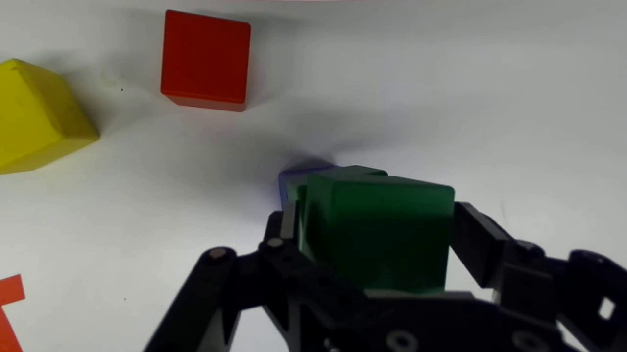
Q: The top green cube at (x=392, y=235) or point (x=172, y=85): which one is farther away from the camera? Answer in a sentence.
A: As for the top green cube at (x=392, y=235) and point (x=172, y=85), the farther away is point (x=172, y=85).
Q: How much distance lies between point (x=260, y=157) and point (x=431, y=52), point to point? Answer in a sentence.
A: Taking depth into account, point (x=260, y=157) and point (x=431, y=52) are 16.9cm apart.
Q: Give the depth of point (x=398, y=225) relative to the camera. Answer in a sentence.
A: The camera is separated from point (x=398, y=225) by 13.1cm.
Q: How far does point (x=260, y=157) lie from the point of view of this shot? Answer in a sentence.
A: The depth of point (x=260, y=157) is 26.3cm.
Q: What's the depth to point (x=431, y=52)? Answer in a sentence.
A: From the look of it, point (x=431, y=52) is 28.3cm from the camera.
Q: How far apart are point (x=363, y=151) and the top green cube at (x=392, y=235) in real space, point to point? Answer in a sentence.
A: Measured in 3D, the distance from point (x=363, y=151) to the top green cube at (x=392, y=235) is 15.4cm.
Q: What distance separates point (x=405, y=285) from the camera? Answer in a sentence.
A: The range from the camera to point (x=405, y=285) is 13.3cm.
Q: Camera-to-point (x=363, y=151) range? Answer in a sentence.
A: Looking through the camera, point (x=363, y=151) is about 27.8cm away.
